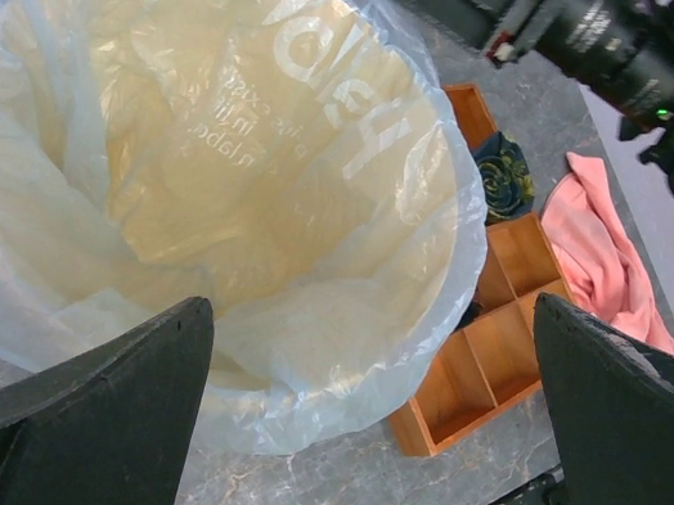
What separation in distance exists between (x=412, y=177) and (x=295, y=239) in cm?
13.0

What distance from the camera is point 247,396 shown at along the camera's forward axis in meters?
0.21

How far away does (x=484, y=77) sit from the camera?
29.37 inches

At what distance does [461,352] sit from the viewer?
1.812 feet

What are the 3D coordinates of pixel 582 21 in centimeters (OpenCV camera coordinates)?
(14.2, -13.4, 30.8)

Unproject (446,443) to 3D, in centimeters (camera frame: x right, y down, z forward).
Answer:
(9.8, 16.9, 48.8)

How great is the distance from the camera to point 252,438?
0.22 meters

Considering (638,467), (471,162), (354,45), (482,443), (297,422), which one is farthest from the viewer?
(482,443)

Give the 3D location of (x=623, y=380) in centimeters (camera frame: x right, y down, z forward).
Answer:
(4.8, 2.2, 9.1)

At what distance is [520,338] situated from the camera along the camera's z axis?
58.5 cm

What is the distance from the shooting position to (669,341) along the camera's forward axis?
688 mm

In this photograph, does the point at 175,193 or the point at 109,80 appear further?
the point at 175,193

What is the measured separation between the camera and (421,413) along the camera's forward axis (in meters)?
0.48

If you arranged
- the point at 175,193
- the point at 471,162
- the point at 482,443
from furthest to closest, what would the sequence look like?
the point at 482,443 > the point at 175,193 > the point at 471,162

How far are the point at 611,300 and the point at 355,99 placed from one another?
0.48m

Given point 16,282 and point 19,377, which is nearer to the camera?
point 16,282

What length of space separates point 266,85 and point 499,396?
1.252ft

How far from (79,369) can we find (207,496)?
0.38 meters

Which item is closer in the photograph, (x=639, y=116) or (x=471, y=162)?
(x=471, y=162)

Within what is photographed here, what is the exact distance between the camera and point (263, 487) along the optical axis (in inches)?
17.91

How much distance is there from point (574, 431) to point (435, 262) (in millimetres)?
176

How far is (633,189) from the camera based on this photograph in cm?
82.7

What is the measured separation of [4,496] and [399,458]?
483mm
